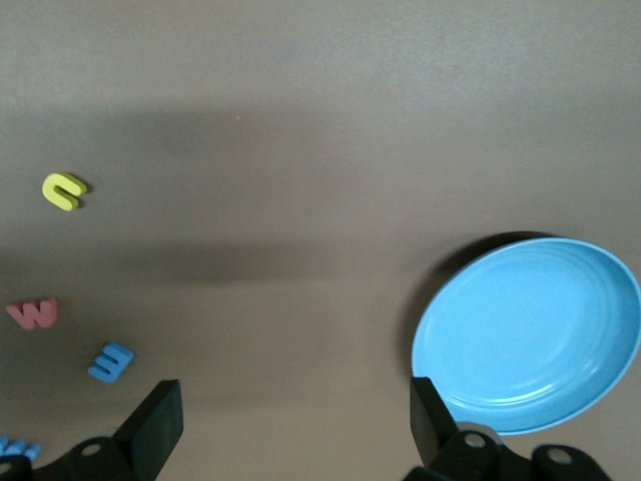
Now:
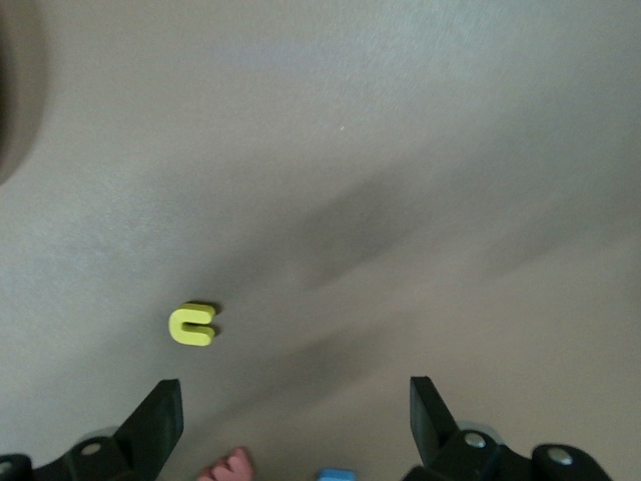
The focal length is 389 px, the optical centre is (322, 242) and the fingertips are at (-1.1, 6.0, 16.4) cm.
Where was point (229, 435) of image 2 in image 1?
[49, 285]
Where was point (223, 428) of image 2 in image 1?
[46, 278]
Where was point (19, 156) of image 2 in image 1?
out of view
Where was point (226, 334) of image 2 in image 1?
[86, 210]
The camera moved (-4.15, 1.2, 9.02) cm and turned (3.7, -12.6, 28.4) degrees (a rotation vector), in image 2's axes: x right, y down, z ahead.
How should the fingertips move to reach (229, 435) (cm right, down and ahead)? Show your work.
Match in image 1: (49, 285)
Lens distortion: small
Corrected for the turn = (49, 285) rotated by (-3.7, 12.6, -28.4) degrees = (207, 398)
Parallax in y = 398 − 435 = -37 px
Pixels from centre = 398 − 242 = 156 px
Depth = (focal length × move down − pixels from centre × move ahead) ÷ parallax = (389 × 1.2 − 156 × 9.02) ÷ (-37) = (466.8 − 1407.12) ÷ (-37) = -940.32 ÷ (-37) = 25.4 cm
Right of the camera ≈ -6.2 cm
Down from the camera ≈ 12.7 cm
Offset = (right, down, depth) − fingertips = (-6.2, 12.7, 25.4) − (-1.1, 6.0, 16.4) = (-5.1, 6.7, 9.0) cm
Would the fingertips close on that exact spot? no
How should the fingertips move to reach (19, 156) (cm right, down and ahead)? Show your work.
Match in image 1: out of view, so can't triangulate
Depth by eye ≈ 20.4 cm
Right of the camera ≈ -16.1 cm
Down from the camera ≈ -4.5 cm
Offset = (right, down, depth) − fingertips = (-16.1, -4.5, 20.4) − (-1.1, 6.0, 16.4) = (-15.0, -10.5, 4.0) cm
Would the fingertips close on that exact spot? no
